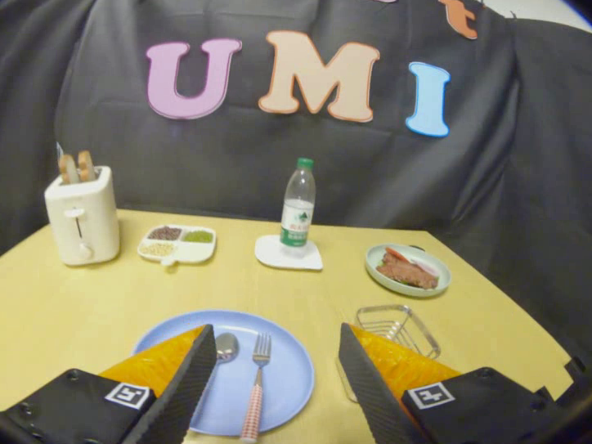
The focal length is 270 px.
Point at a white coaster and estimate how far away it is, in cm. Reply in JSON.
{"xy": [283, 257], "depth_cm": 56.5}
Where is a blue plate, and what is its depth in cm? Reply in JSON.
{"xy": [217, 420], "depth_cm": 19.1}
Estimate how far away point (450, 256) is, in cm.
65.5
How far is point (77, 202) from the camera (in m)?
0.357
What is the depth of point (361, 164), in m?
0.788
